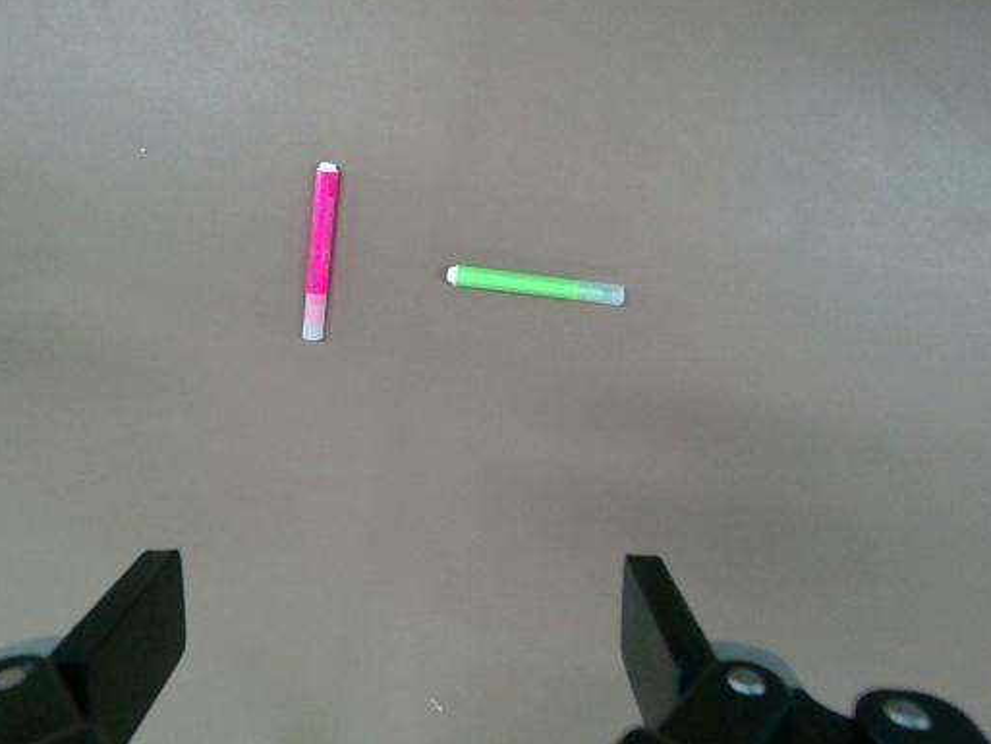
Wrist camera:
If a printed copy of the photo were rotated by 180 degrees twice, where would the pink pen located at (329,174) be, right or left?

Left.

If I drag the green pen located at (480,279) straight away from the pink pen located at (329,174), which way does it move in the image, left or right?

Right.

